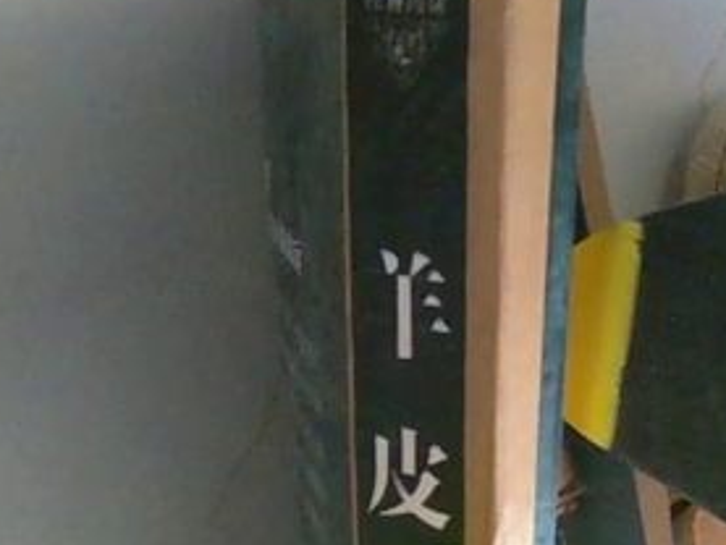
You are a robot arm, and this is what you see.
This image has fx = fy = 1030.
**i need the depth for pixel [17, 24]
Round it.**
14 cm.

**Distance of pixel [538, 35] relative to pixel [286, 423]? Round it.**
11 cm.

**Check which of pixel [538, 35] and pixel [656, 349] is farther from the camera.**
Pixel [656, 349].

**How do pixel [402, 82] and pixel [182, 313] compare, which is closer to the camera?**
Pixel [402, 82].

